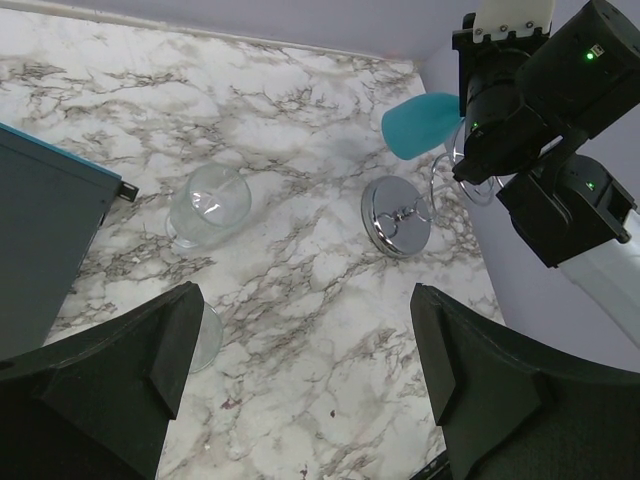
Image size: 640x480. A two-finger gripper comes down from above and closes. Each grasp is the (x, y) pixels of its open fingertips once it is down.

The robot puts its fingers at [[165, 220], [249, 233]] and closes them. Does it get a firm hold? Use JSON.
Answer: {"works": true}

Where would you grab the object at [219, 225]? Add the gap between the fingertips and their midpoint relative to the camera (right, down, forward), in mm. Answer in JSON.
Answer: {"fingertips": [[177, 174], [241, 233]], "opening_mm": 89, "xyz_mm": [-120, -42, 416]}

